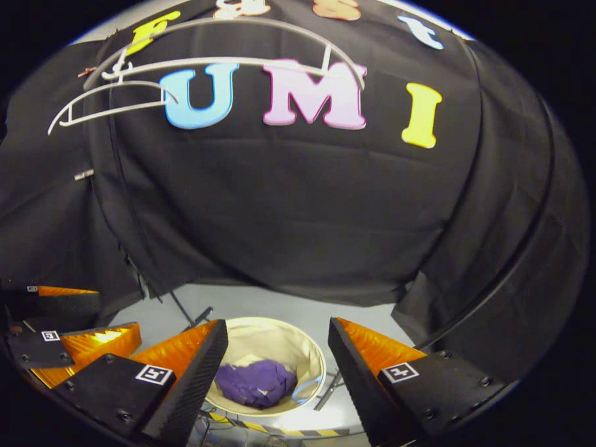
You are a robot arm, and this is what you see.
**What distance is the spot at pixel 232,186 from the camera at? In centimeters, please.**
About 73.2 centimetres.

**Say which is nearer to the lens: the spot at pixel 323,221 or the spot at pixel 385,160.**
The spot at pixel 385,160.

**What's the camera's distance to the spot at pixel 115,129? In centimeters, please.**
About 54.5 centimetres.

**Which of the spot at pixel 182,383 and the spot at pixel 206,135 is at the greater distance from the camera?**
The spot at pixel 206,135.

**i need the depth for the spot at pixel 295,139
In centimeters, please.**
About 63.9 centimetres.

